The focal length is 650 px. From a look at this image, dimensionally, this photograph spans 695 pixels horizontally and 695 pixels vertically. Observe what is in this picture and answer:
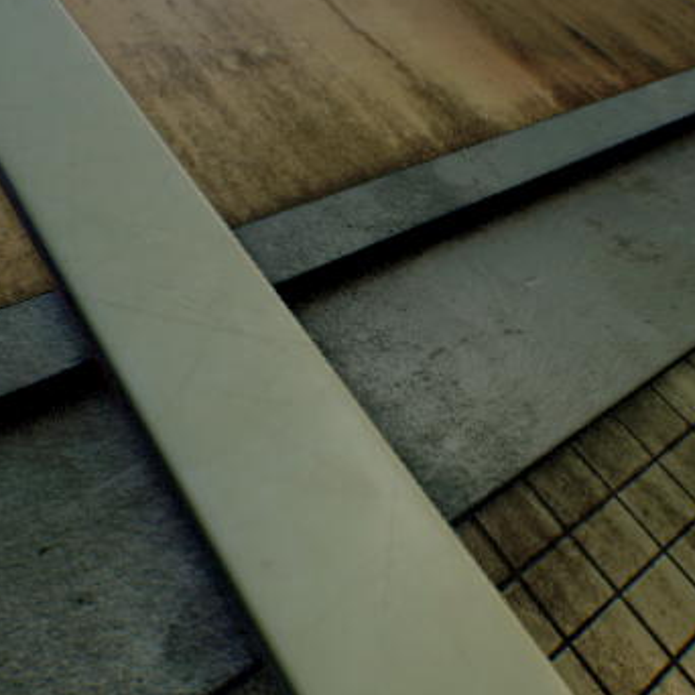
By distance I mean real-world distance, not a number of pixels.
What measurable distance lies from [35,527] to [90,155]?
692mm

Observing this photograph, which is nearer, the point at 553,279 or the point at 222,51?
the point at 553,279

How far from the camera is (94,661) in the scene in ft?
3.47

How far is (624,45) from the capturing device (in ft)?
7.61

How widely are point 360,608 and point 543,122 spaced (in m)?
1.45

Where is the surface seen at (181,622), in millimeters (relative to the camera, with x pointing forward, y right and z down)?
(1089, -242, 419)

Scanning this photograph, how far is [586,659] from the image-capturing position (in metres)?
1.10

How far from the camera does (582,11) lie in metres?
2.44

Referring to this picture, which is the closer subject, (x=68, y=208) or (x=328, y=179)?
(x=68, y=208)

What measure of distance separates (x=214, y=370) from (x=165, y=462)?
0.16 metres

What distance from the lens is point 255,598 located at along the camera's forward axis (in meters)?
0.90

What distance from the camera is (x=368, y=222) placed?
4.94ft

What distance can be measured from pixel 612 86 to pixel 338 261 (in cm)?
140

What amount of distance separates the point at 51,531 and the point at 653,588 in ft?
3.45

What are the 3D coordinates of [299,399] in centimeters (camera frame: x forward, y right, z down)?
(107, -7, 8)

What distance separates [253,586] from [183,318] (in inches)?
18.1

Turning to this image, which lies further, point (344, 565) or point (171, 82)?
point (171, 82)

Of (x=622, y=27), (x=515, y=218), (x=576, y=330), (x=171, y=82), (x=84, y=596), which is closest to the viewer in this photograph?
(x=84, y=596)

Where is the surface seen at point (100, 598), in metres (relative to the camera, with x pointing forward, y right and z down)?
(1.11, -0.37, 0.38)

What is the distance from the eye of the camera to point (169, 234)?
1253 millimetres

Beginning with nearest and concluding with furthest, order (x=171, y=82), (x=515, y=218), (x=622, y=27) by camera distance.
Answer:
(x=515, y=218) → (x=171, y=82) → (x=622, y=27)

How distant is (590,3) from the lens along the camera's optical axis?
249 centimetres

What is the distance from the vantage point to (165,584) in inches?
44.1
